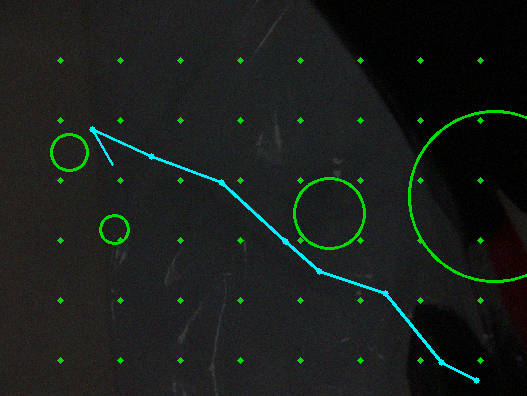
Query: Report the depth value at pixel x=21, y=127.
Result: 31.4 centimetres
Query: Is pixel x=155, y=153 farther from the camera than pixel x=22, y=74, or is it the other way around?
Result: pixel x=22, y=74
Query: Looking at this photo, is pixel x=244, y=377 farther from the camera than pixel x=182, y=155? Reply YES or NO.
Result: NO
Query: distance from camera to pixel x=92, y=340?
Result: 24.8 centimetres
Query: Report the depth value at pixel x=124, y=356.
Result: 24.2 centimetres
